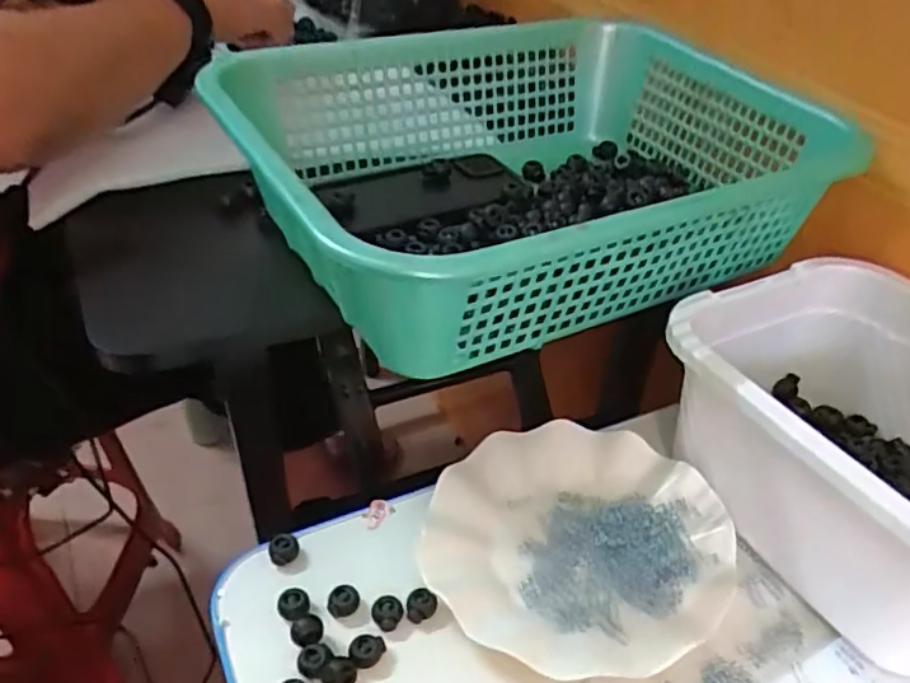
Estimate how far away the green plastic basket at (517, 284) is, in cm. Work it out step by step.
Opposite edges: (264, 207), (871, 147)
Physical size: about 42.5 cm
Size in pixels = sqrt((871 - 264)^2 + (207 - 147)^2) = 610 px
Focal length: about 720 px
Depth = focal length * physical size / size in pixels = 720 * 42.5 / 610 = 50.2 cm
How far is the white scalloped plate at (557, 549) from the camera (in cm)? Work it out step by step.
Opposite edges: (416, 549), (736, 549)
Physical size: about 19.7 cm
Size in pixels = 736 - 416 = 320 px
Depth = focal length * physical size / size in pixels = 720 * 19.7 / 320 = 44.3 cm
